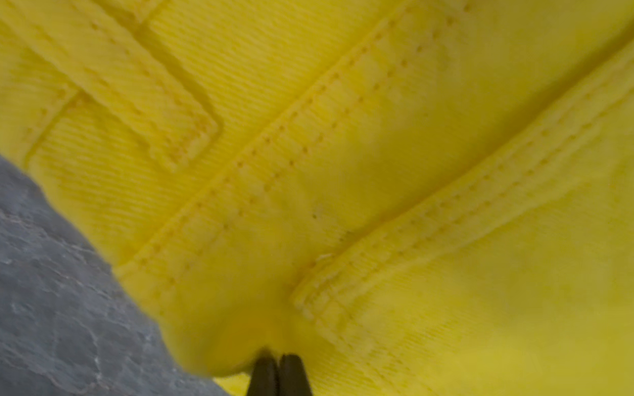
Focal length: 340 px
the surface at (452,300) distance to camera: 10.6 cm
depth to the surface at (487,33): 8.4 cm
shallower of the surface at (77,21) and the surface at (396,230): the surface at (77,21)
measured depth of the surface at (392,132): 8.9 cm
